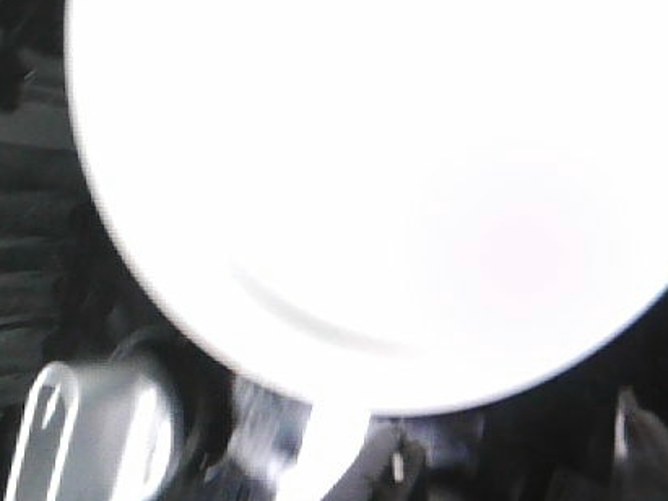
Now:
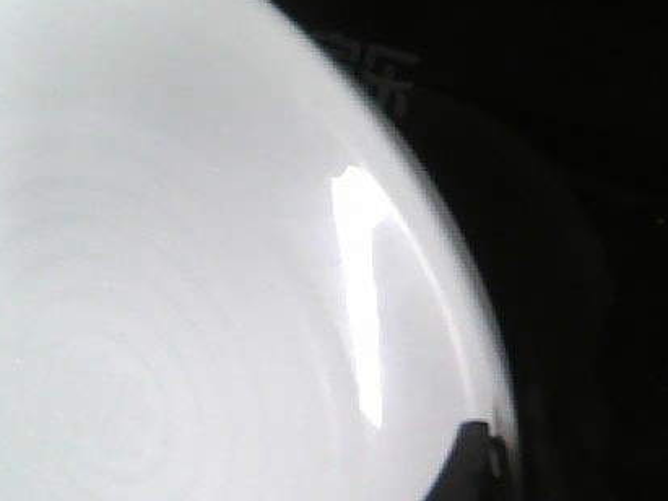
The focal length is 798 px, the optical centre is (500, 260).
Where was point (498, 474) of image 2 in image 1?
on the gripper
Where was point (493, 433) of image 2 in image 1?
on the gripper
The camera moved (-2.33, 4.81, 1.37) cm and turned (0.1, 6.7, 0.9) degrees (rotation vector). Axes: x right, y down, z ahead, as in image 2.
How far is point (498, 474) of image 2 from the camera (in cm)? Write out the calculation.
Match in image 1: it moves with the camera, so can't triangulate
Depth ≈ 9.5 cm
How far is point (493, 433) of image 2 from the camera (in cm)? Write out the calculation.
Match in image 1: it moves with the camera, so can't triangulate
Depth ≈ 10.7 cm
